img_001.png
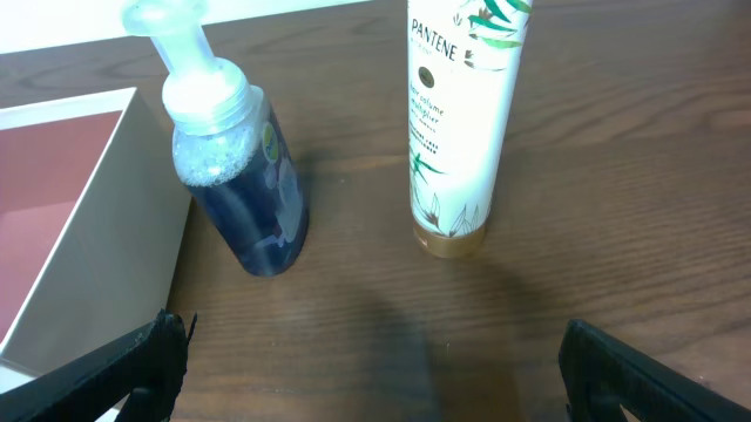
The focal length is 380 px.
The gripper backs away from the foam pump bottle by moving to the right.
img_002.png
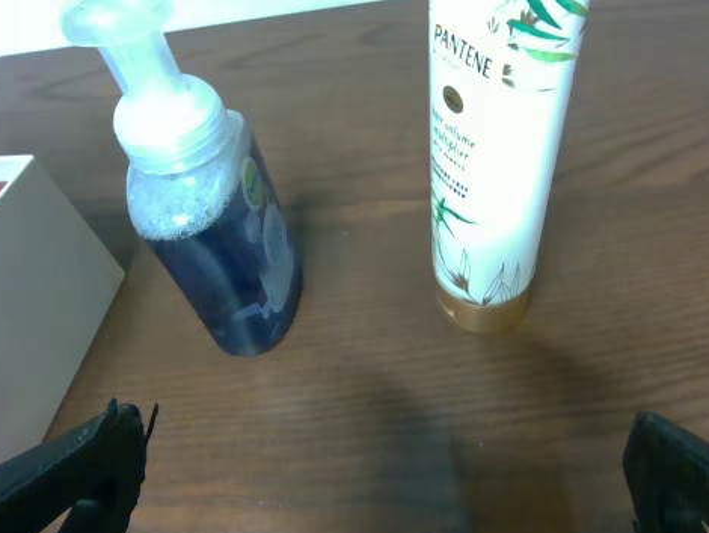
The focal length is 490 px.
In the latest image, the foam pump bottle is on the left.
